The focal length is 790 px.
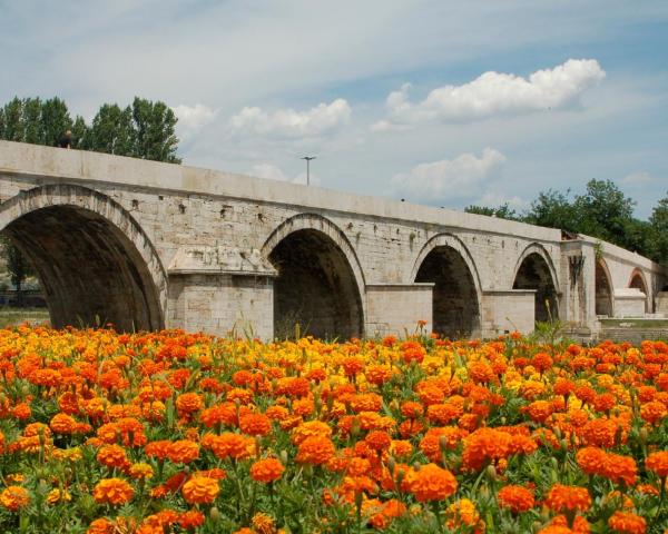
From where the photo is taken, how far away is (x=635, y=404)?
12.0 ft

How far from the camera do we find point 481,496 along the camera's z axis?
2.54 metres

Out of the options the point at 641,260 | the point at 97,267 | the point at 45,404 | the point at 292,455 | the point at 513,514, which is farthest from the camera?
the point at 641,260

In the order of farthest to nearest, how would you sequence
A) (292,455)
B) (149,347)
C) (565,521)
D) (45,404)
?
(149,347) → (45,404) → (292,455) → (565,521)

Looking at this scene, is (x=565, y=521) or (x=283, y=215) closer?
(x=565, y=521)

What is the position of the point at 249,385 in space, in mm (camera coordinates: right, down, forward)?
(-413, 583, 3900)

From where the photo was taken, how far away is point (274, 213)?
52.2ft

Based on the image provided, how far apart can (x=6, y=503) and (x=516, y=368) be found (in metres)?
2.95

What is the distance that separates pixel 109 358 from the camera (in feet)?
15.4

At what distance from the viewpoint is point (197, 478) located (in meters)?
2.37

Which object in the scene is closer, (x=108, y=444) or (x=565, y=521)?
(x=565, y=521)

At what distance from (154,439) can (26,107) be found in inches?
1461

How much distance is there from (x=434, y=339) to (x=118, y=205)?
26.1 feet

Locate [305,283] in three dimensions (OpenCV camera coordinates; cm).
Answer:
(-70, 40, 1956)

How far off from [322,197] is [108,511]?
14876mm

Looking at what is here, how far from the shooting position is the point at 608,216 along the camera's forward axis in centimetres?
5512

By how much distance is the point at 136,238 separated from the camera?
1320cm

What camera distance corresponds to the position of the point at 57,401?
3.88 m

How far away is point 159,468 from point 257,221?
12756 mm

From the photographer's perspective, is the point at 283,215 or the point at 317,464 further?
the point at 283,215

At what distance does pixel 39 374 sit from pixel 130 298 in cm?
1063

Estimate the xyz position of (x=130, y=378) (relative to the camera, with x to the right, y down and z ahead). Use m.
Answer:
(-1.09, 0.60, 4.25)

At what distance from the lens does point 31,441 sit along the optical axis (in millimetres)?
3137
